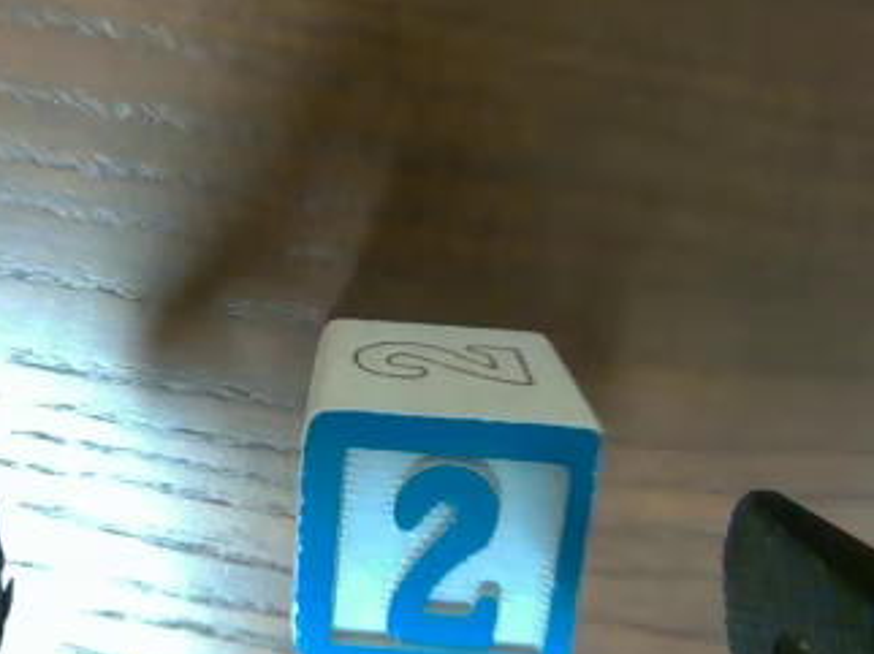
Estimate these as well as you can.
The Euclidean distance from the gripper fingertips to the cube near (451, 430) is two centimetres.
